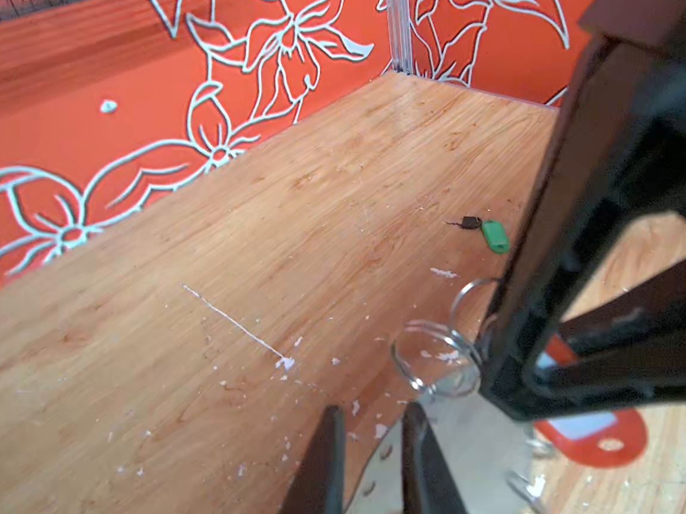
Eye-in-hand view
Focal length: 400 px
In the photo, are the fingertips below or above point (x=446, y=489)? Above.
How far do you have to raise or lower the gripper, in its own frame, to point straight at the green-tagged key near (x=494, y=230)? 146 mm down.
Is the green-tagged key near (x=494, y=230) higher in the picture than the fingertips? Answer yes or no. Yes.
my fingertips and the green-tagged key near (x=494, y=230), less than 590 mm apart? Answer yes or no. Yes.
